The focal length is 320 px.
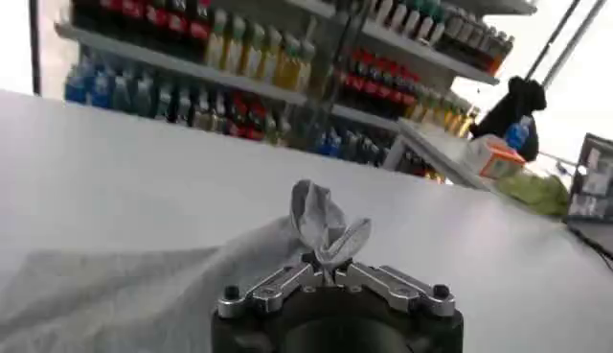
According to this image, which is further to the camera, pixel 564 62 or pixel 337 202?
pixel 564 62

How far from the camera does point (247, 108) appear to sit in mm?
1363

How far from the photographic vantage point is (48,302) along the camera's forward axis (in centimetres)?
22.4

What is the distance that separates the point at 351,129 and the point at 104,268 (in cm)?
146.5

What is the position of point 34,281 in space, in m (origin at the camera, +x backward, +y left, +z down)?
(-0.234, 0.203, 0.075)

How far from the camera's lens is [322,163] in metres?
0.62

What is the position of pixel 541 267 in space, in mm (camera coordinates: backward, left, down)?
(-575, -430, 158)

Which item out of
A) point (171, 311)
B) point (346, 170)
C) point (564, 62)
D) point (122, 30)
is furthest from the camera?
point (564, 62)

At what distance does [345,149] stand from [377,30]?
1.744ft

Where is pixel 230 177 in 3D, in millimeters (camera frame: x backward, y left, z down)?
(-457, 111, -4)

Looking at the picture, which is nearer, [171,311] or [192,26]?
[171,311]

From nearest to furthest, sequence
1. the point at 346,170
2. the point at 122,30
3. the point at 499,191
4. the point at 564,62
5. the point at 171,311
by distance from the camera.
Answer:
the point at 171,311, the point at 346,170, the point at 499,191, the point at 122,30, the point at 564,62

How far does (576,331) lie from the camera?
435mm

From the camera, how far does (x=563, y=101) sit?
2.45 metres

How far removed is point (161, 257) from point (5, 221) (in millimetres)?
131

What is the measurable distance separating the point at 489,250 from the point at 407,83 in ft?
3.63

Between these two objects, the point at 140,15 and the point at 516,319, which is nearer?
the point at 516,319

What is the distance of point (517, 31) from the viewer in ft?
6.54

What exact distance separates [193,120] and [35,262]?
1092mm

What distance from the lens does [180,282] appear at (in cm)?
27.5

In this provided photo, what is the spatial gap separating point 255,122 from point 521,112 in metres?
1.15

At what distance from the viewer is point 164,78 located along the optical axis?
133.3 cm

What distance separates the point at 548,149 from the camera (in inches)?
101.30
